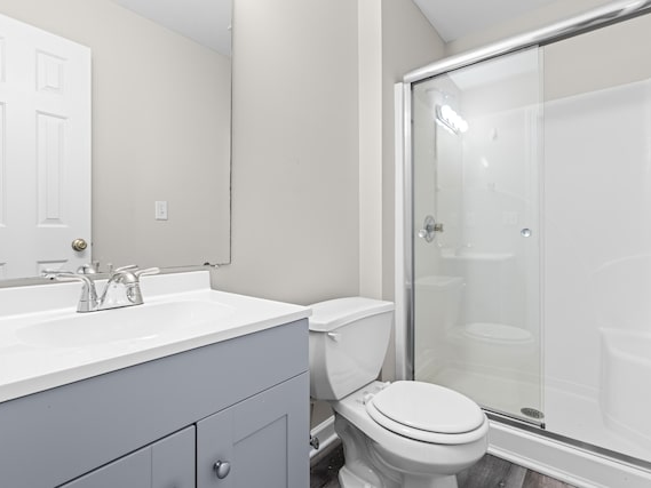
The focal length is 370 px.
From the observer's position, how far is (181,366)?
69cm

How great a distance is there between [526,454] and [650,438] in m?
0.51

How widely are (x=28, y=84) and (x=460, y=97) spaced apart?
196 cm

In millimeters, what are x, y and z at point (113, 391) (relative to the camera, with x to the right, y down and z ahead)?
(-341, 237, 591)

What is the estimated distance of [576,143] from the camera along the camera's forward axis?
6.93ft

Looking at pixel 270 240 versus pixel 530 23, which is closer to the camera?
pixel 270 240

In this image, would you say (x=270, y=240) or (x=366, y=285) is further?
(x=366, y=285)

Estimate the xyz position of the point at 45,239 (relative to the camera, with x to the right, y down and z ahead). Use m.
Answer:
(-0.70, -0.01, 0.91)

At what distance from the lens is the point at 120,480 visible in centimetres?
60

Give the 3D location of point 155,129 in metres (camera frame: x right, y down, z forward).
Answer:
(-0.52, -0.35, 1.11)

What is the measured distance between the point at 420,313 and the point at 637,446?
3.38 feet

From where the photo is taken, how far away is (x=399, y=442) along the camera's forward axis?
1151 millimetres

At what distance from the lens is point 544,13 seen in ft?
7.49

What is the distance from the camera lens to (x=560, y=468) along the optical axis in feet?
5.14

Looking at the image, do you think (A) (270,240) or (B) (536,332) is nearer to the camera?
(A) (270,240)

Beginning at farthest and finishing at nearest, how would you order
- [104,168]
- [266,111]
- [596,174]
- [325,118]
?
[596,174]
[325,118]
[266,111]
[104,168]

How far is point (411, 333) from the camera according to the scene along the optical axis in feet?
6.44

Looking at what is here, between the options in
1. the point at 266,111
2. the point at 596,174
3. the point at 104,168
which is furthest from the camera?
the point at 596,174

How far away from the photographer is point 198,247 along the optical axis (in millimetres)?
1231

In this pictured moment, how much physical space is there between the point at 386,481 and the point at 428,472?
29cm

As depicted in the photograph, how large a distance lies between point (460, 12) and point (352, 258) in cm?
168

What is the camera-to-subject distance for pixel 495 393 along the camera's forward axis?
1964 millimetres

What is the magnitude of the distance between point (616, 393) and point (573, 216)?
0.93 meters
